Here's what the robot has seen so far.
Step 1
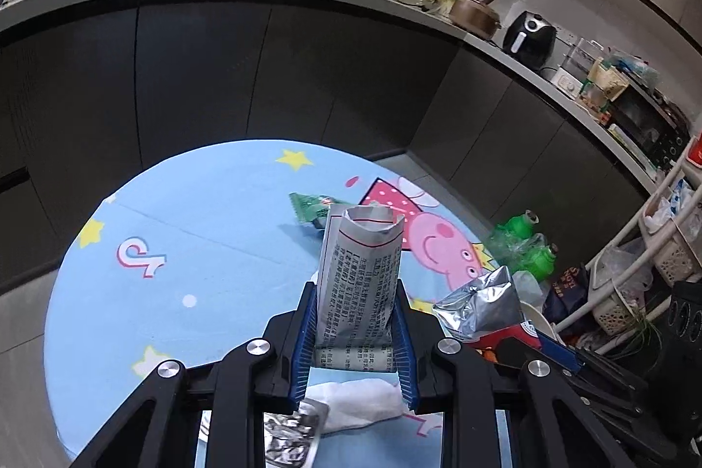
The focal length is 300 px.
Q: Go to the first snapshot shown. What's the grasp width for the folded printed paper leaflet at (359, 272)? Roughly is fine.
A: Best guess: 3 centimetres.
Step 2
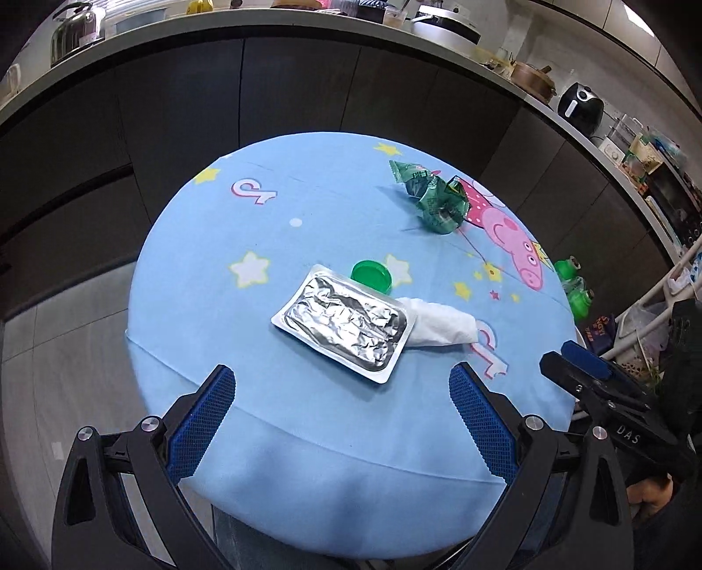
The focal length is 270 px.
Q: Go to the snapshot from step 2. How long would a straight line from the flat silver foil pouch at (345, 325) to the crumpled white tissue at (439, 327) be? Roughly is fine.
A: Somewhere around 8 centimetres.
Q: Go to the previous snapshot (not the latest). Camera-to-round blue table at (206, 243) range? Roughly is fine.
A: Somewhere near 28 centimetres.
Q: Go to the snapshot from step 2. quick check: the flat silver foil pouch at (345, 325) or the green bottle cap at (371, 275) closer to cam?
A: The closer one is the flat silver foil pouch.
